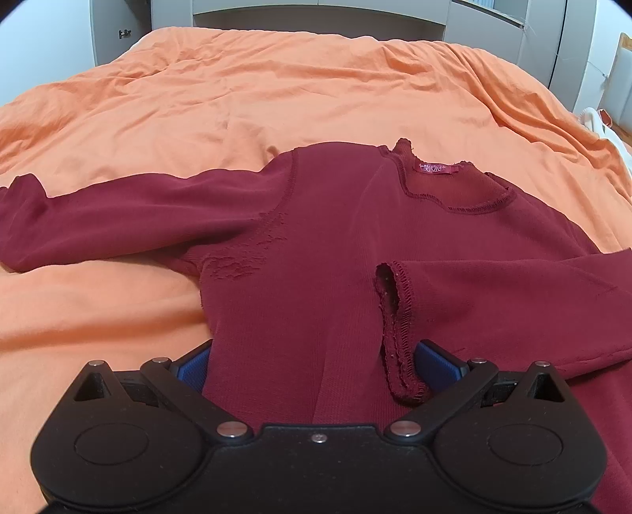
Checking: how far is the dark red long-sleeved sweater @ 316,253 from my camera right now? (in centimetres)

around 18.5 cm

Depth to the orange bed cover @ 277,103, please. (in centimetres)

around 42.9 cm

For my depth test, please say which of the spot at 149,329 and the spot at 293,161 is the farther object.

the spot at 293,161

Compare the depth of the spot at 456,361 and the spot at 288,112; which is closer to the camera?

the spot at 456,361

